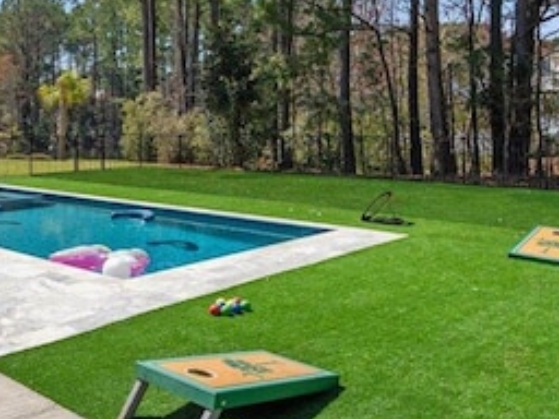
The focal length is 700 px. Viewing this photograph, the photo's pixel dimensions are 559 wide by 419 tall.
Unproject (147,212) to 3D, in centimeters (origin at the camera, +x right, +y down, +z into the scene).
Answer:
(-257, 7, 1343)

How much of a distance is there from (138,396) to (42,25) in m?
38.5

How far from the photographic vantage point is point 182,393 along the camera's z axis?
4.06 meters

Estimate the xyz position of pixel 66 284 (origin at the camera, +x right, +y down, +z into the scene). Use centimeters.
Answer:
(-222, 80, 713)

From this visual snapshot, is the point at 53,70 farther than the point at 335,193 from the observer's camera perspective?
Yes

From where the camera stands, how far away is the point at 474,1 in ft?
66.0

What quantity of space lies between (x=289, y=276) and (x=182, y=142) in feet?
48.0

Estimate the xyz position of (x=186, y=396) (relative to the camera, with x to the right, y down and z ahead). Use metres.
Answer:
(-0.54, 1.04, 4.04)

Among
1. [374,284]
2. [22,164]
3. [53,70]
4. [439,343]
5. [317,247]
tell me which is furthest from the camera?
[53,70]

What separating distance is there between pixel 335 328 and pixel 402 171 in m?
14.1

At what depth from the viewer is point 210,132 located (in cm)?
2044

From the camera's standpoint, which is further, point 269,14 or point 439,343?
point 269,14

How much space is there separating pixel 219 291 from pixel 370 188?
925cm

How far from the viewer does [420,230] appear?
11.0m

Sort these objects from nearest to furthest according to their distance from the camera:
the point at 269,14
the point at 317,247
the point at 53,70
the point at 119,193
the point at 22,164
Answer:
1. the point at 317,247
2. the point at 119,193
3. the point at 269,14
4. the point at 22,164
5. the point at 53,70

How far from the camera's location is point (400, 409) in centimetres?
459

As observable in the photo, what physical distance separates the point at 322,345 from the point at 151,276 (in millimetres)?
2694

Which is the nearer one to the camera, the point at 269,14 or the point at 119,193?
the point at 119,193

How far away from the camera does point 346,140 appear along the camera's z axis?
1939cm

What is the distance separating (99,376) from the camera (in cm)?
481

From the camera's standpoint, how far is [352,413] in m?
4.50

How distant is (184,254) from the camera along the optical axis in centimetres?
1116

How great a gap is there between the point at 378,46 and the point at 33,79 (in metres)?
24.0
